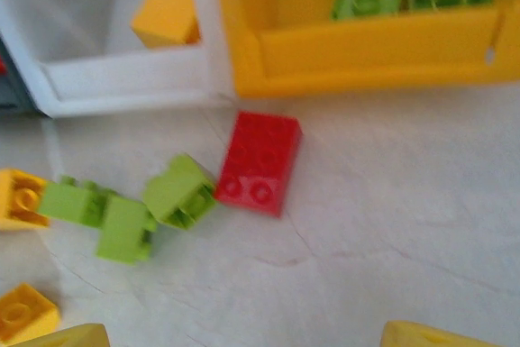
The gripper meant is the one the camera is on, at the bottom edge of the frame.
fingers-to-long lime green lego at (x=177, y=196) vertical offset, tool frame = 0.1 in up
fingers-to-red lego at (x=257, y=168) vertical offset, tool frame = 0.5 in up
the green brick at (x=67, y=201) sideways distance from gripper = 3.7 in left
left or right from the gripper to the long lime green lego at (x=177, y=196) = left
